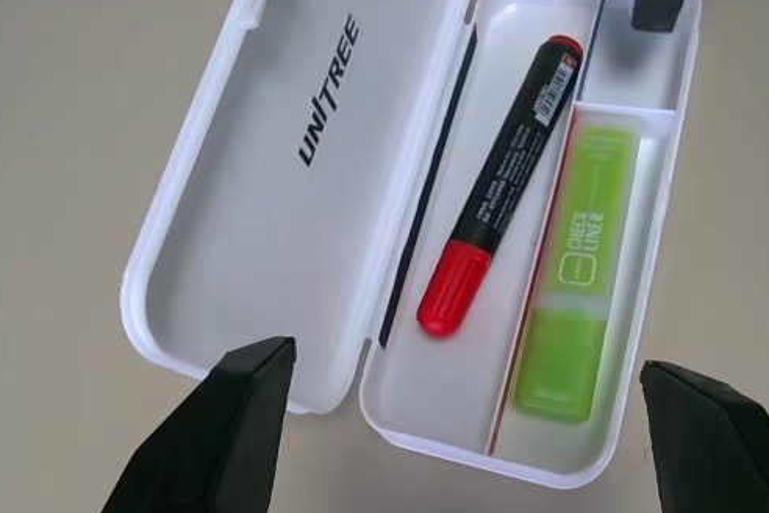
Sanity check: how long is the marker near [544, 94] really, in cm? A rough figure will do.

13

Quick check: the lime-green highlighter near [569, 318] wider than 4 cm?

no

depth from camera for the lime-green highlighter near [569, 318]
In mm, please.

207

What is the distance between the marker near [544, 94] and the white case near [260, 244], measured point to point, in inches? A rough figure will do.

5

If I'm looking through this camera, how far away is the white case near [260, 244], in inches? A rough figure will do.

7

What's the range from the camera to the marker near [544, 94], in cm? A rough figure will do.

23

